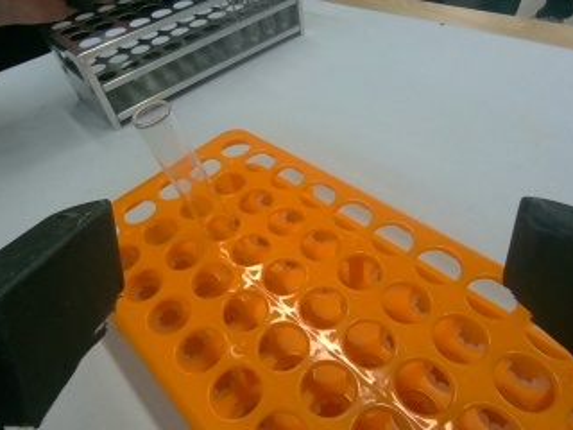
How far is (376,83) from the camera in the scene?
14.07 inches

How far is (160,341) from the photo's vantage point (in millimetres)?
152

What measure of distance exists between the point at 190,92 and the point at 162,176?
0.647ft

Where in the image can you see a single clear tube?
(178, 169)

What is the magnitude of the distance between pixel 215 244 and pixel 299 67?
0.906 feet

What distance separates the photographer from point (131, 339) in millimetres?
158

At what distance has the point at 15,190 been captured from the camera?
318 mm

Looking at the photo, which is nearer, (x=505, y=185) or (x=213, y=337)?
(x=213, y=337)

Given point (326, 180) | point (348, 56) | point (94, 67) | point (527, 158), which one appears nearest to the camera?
point (326, 180)

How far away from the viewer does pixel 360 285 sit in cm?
16.5

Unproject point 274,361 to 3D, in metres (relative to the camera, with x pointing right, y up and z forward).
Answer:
(-0.004, -0.055, 0.146)

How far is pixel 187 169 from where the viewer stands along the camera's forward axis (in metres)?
0.160

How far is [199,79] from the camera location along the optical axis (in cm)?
39.2

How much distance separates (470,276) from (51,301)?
0.472ft

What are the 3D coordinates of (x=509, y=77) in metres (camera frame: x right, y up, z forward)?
(0.193, 0.119, 0.336)

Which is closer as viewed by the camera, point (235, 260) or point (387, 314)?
point (387, 314)

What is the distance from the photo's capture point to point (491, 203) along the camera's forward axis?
241 millimetres

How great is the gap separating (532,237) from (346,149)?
0.738 feet
